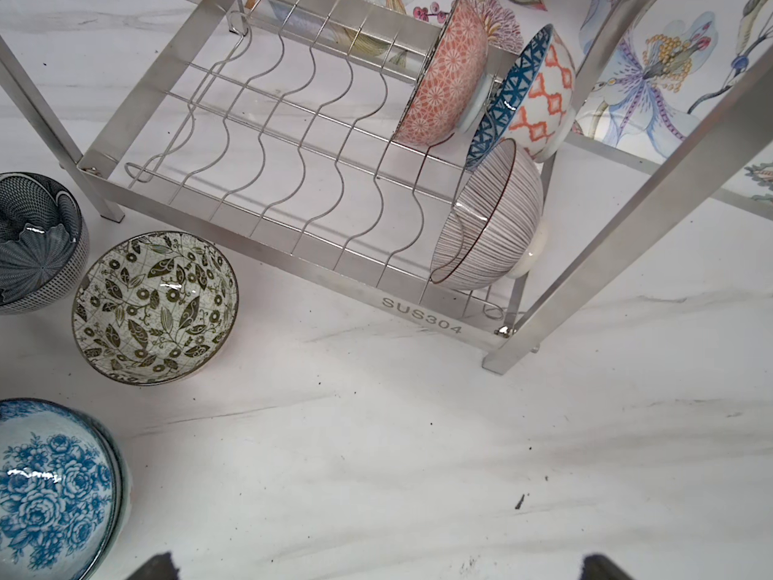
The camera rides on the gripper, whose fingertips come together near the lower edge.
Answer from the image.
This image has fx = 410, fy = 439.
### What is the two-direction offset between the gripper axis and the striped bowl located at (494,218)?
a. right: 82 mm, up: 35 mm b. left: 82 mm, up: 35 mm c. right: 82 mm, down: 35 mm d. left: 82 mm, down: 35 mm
a.

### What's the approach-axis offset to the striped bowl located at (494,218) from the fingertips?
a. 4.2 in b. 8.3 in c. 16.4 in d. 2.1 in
b.

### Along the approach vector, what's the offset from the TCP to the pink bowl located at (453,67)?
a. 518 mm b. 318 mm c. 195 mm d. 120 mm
b.

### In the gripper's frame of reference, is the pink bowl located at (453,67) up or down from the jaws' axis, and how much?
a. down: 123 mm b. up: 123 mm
b.

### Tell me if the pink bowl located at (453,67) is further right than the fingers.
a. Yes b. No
a.

